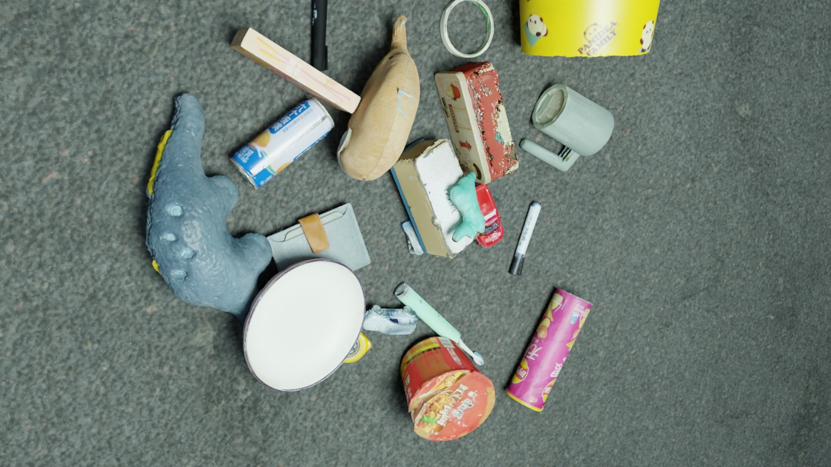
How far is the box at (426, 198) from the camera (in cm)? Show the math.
Opposite edges: (415, 142), (459, 253)
True size parallel to the image plane ≈ 17.7 cm
Apparent size = sqrt((459 - 415)^2 + (253 - 142)^2) = 119 px
Focal length ≈ 600 px
Depth = focal length * true size / apparent size = 600 * 17.7 / 119 = 89.2 cm
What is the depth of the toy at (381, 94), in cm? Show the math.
Opposite edges: (406, 17), (342, 167)
True size parallel to the image plane ≈ 21.4 cm
Apparent size = sqrt((406 - 342)^2 + (167 - 17)^2) = 163 px
Depth = focal length * true size / apparent size = 600 * 21.4 / 163 = 78.8 cm
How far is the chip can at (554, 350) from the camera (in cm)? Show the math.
Opposite edges: (574, 294), (520, 404)
True size parallel to the image plane ≈ 21.6 cm
Apparent size = sqrt((574 - 520)^2 + (404 - 294)^2) = 123 px
Depth = focal length * true size / apparent size = 600 * 21.6 / 123 = 105.4 cm
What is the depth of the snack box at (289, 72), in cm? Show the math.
Opposite edges: (235, 33), (356, 109)
True size parallel to the image plane ≈ 17.9 cm
Apparent size = sqrt((356 - 235)^2 + (109 - 33)^2) = 143 px
Depth = focal length * true size / apparent size = 600 * 17.9 / 143 = 75.1 cm
